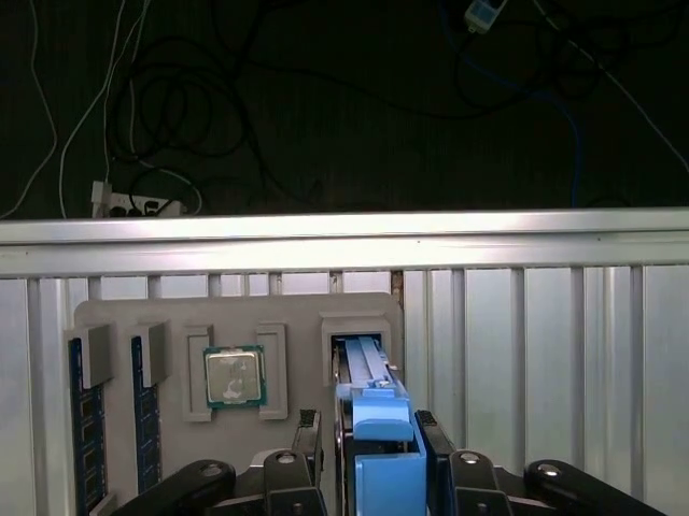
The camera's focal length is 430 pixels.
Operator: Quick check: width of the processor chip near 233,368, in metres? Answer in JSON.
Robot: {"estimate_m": 0.034}
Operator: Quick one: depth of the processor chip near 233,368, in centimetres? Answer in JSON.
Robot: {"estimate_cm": 25.9}
